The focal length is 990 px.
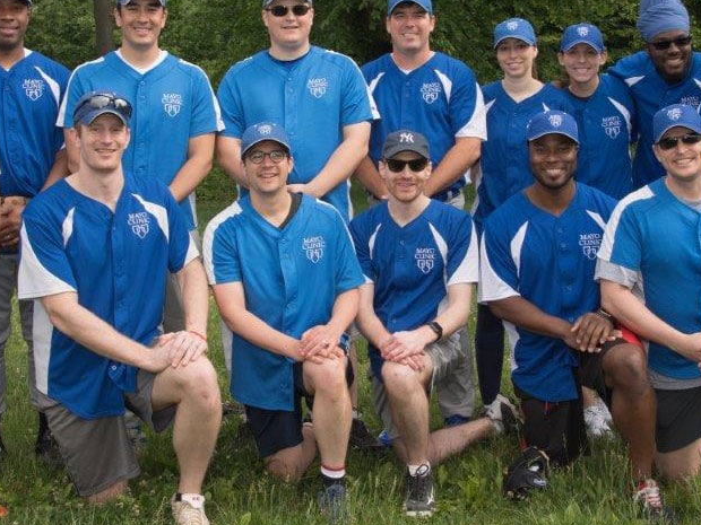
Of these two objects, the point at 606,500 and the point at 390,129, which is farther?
the point at 390,129

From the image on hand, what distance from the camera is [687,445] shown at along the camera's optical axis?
532 centimetres

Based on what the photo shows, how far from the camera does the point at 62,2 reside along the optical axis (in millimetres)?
37528

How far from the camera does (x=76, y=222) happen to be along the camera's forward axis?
5.06 m

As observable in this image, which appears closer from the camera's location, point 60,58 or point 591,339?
point 591,339

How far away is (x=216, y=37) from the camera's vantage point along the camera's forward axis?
25795 mm

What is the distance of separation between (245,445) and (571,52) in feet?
10.8

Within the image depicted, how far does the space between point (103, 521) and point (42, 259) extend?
1.37 meters

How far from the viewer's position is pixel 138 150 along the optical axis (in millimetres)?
5894

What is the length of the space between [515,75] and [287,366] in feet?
8.33

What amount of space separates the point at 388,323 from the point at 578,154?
174 centimetres

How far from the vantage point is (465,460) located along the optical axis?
5951 mm

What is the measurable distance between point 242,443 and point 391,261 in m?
1.62

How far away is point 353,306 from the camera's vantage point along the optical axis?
219 inches

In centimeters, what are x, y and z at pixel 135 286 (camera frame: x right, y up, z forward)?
(-113, -12, 516)

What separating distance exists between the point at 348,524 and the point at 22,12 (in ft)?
11.8

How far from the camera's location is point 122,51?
238 inches

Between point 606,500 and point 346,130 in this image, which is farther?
point 346,130

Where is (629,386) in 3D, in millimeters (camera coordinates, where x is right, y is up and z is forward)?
(1438, -642, 5141)

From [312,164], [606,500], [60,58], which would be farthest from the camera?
[60,58]

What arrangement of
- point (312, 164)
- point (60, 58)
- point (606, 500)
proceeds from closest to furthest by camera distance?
point (606, 500), point (312, 164), point (60, 58)

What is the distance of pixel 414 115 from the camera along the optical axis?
6500 mm

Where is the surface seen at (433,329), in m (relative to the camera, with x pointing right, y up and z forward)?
(0.47, -0.38, 5.67)
